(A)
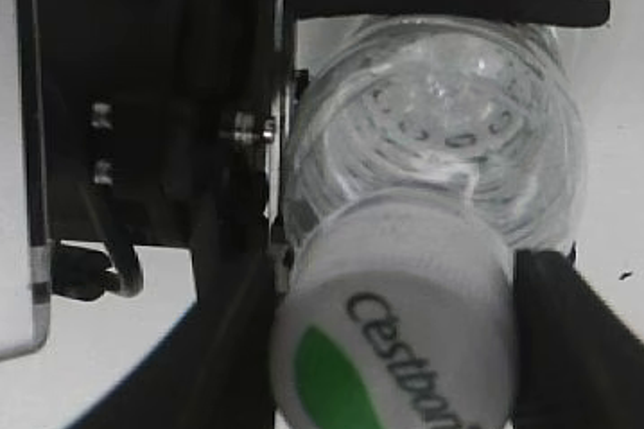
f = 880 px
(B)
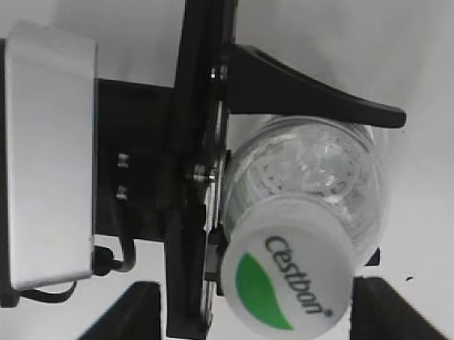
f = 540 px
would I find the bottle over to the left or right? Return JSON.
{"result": "right"}
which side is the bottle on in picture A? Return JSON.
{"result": "right"}
